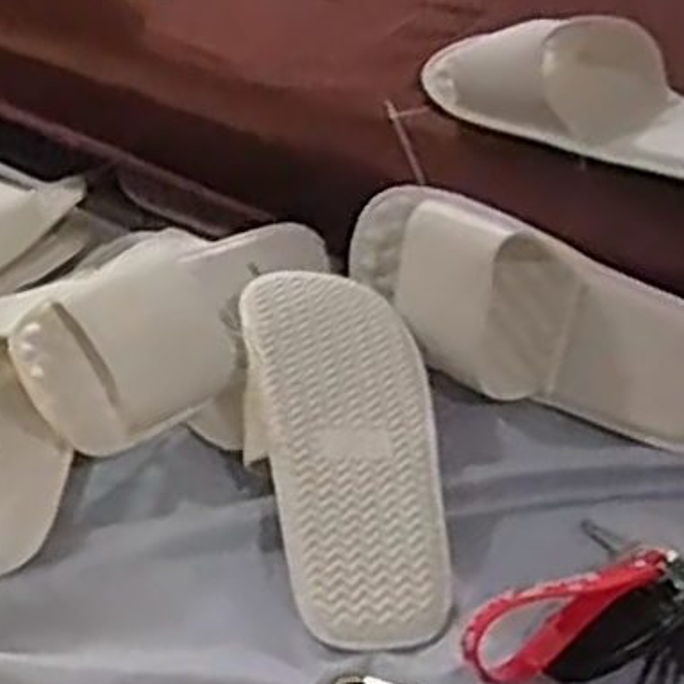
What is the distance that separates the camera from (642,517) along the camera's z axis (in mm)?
630

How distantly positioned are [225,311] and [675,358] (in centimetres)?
25.4

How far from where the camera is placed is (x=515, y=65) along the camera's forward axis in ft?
2.318

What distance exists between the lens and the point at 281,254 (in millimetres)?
773

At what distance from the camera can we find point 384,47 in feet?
2.752

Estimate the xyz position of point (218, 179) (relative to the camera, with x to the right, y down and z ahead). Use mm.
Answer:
(-85, -111, 836)

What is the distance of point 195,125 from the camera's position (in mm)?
825

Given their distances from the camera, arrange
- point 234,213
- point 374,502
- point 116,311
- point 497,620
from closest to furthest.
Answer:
point 497,620, point 374,502, point 116,311, point 234,213

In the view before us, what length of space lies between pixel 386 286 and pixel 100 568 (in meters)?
0.237

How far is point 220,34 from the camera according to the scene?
912 mm

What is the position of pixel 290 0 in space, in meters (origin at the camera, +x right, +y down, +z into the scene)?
(-0.039, -0.254, 0.911)

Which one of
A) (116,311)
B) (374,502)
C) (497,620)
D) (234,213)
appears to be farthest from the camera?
(234,213)

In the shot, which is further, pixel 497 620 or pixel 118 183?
pixel 118 183

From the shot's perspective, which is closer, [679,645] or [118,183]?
[679,645]

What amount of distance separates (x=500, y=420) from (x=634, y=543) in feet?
0.377

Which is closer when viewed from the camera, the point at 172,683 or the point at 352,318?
the point at 172,683

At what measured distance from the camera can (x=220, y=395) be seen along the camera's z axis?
70.9cm

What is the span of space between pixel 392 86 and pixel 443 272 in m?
0.182

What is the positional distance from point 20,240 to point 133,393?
168mm

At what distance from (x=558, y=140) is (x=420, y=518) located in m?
0.253

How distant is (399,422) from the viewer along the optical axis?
2.130 feet

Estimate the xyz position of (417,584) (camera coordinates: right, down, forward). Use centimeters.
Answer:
(3.6, 11.7, 59.1)

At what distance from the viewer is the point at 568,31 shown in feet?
2.357
